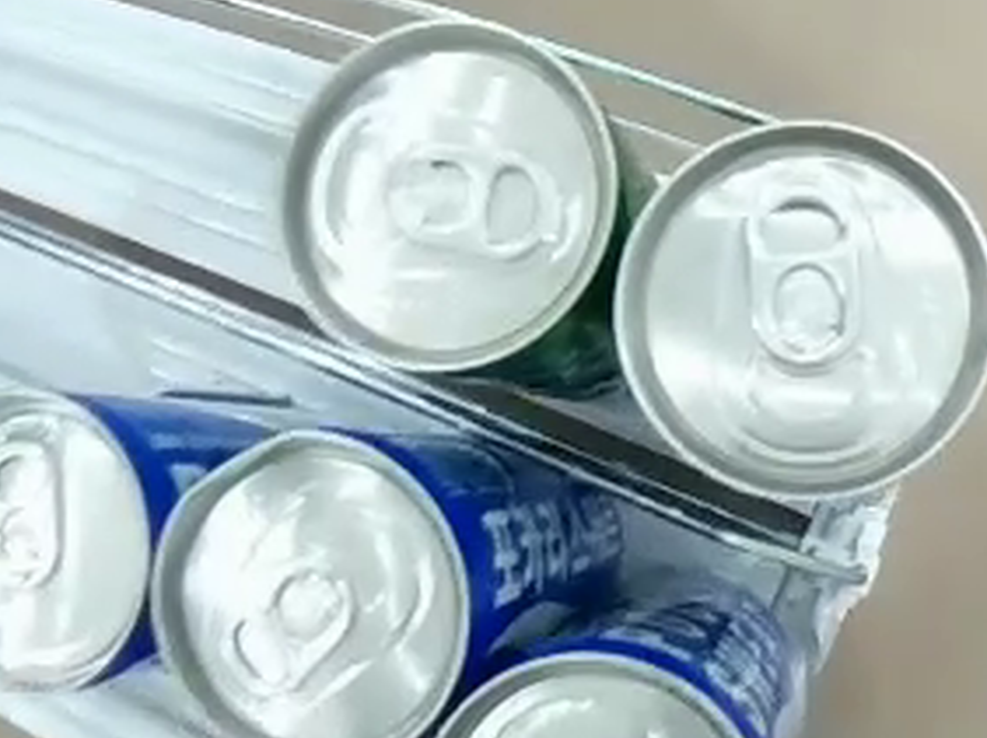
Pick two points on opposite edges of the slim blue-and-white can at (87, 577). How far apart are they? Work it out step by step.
True span ≈ 4.8 cm
Edges: (85, 685), (92, 398)
Apparent span = √((92 − 85)² + (685 − 398)²) = 287 px
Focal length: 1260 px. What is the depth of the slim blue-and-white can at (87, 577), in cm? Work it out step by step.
Distance = focal length × true span ÷ apparent span = 1260 × 4.8 ÷ 287 = 21.1 cm
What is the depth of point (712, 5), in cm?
30.4
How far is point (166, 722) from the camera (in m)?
0.345
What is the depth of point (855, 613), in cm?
30.3
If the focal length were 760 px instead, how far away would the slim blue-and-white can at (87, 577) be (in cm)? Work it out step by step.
Distance = focal length × true span ÷ apparent span = 760 × 4.8 ÷ 287 = 12.7 cm
